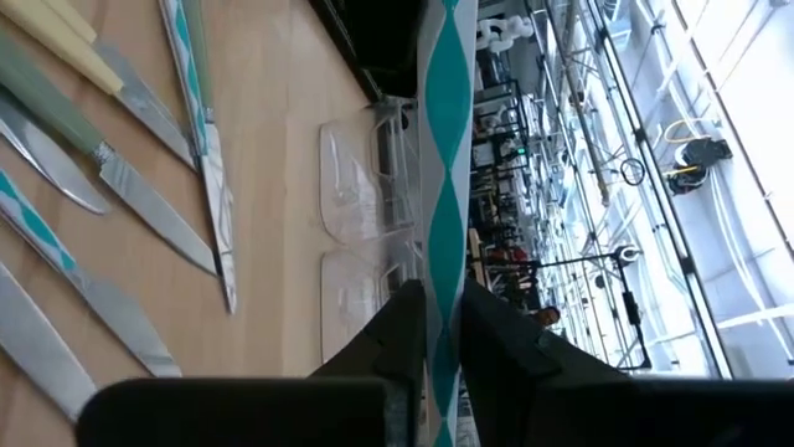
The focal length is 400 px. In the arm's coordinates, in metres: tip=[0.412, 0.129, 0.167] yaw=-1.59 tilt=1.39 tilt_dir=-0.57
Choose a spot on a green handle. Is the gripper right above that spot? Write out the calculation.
Green handle: pixel (22, 78)
Spot straight below the gripper: (14, 355)
Error right in the image ~ -0.057 m
Error up in the image ~ 0.097 m
Image right, in the arm's axes = (cos(yaw), sin(yaw)) = (cos(-1.59), sin(-1.59)) = (-0.019, -1.000)
Image up, in the arm's axes = (-sin(yaw), cos(yaw)) = (1.000, -0.019)
Move = error right * image right + error up * image up = -0.057 * (-0.019, -1.000) + 0.097 * (1.000, -0.019) = (0.098, 0.055) m
Target = tip + move = (0.412, 0.129) + (0.098, 0.055) = (0.510, 0.184) m
Distance to move = sqrt(0.098**2 + 0.055**2) = 0.112 m
Lined up (within 0.02 m)? 0.112 >= 0.02, so no
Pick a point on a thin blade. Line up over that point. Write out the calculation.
Thin blade: pixel (31, 342)
Spot straight below the gripper: (14, 355)
Error right in the image ~ 0.003 m
Error up in the image ~ 0.007 m
Image right, in the arm's axes = (cos(yaw), sin(yaw)) = (cos(-1.59), sin(-1.59)) = (-0.019, -1.000)
Image up, in the arm's axes = (-sin(yaw), cos(yaw)) = (1.000, -0.019)
Move = error right * image right + error up * image up = 0.003 * (-0.019, -1.000) + 0.007 * (1.000, -0.019) = (0.007, -0.003) m
Target = tip + move = (0.412, 0.129) + (0.007, -0.003) = (0.419, 0.126) m
Distance to move = sqrt(0.007**2 + (-0.003)**2) = 0.008 m
Lined up already (within 0.02 m)? 0.008 < 0.02, so yes
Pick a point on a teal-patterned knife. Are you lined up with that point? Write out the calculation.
Teal-patterned knife: pixel (119, 311)
Spot straight below the gripper: (14, 355)
Error right in the image ~ 0.032 m
Error up in the image ~ 0.034 m
Image right, in the arm's axes = (cos(yaw), sin(yaw)) = (cos(-1.59), sin(-1.59)) = (-0.019, -1.000)
Image up, in the arm's axes = (-sin(yaw), cos(yaw)) = (1.000, -0.019)
Move = error right * image right + error up * image up = 0.032 * (-0.019, -1.000) + 0.034 * (1.000, -0.019) = (0.033, -0.033) m
Target = tip + move = (0.412, 0.129) + (0.033, -0.033) = (0.445, 0.096) m
Distance to move = sqrt(0.033**2 + (-0.033)**2) = 0.047 m
Lined up (within 0.02 m)? 0.047 >= 0.02, so no
